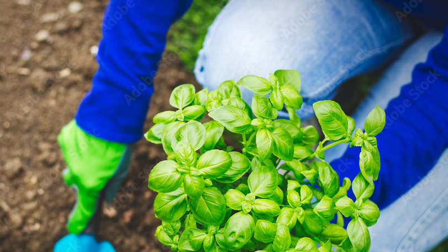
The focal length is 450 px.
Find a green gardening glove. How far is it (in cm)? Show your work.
Position in the image: (90, 173)
Opposite edges: (89, 231), (92, 135)
Apparent size = sqrt((92 - 89)^2 + (231 - 135)^2) = 96 px
Actual size ≈ 13.4 cm
Depth = focal length * actual size / apparent size = 450 * 13.4 / 96 = 62.8 cm
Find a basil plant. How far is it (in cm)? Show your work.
Position in the image: (260, 187)
Opposite edges: (146, 137), (369, 233)
Apparent size = sqrt((369 - 146)^2 + (233 - 137)^2) = 243 px
Actual size ≈ 22.2 cm
Depth = focal length * actual size / apparent size = 450 * 22.2 / 243 = 41.1 cm
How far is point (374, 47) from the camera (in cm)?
65.8
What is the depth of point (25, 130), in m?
0.81
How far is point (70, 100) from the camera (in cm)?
82.5
